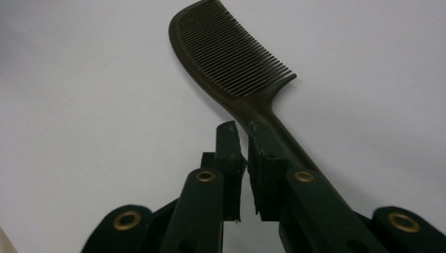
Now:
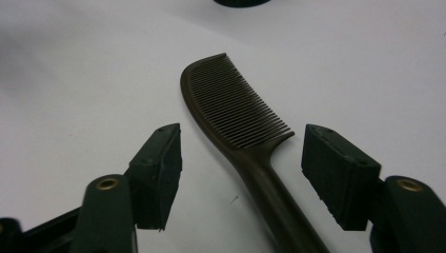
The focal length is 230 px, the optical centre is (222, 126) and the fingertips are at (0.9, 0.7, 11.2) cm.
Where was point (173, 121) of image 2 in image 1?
[166, 77]
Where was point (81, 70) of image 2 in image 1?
[62, 34]
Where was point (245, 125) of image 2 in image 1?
[242, 73]
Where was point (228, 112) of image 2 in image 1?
[223, 60]
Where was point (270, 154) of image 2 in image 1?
[271, 100]
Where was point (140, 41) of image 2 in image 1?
out of view
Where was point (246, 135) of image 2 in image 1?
[244, 83]
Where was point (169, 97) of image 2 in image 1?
[159, 52]
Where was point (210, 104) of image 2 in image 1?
[203, 54]
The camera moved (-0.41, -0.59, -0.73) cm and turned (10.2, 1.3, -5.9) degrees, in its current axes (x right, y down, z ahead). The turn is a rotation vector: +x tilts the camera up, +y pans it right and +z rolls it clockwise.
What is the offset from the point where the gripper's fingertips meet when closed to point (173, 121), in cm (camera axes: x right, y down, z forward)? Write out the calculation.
Same point in image 1: (166, 77)
Lens distortion: small
Corrected for the turn = (166, 77) rotated by (-10.2, -1.3, 5.9) degrees = (165, 113)
Shift in x = 165 − 173 = -8 px, too small to triangulate
Depth ≈ 17.1 cm
Right of the camera = (x − centre x) × depth ÷ focal length = (173 − 222) × 17.1 ÷ 230 = -3.6 cm
Down from the camera = (y − centre y) × depth ÷ focal length = (121 − 126) × 17.1 ÷ 230 = -0.4 cm
From the fingertips = (right, down, depth) − fingertips = (-3.6, -0.4, 17.1) − (0.9, 0.7, 11.2) = (-4.5, -1.1, 5.9) cm
Would the fingertips close on that exact spot? no
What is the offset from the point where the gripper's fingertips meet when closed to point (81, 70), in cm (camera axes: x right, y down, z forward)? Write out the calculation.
Same point in image 1: (62, 34)
Lens distortion: small
Corrected for the turn = (62, 34) rotated by (-10.2, -1.3, 5.9) degrees = (72, 63)
Shift in x = 72 − 81 = -9 px, too small to triangulate
Depth ≈ 22.0 cm
Right of the camera ≈ -13.7 cm
Down from the camera ≈ -5.4 cm
From the fingertips = (right, down, depth) − fingertips = (-13.7, -5.4, 22.0) − (0.9, 0.7, 11.2) = (-14.6, -6.1, 10.8) cm
Would the fingertips close on that exact spot? no
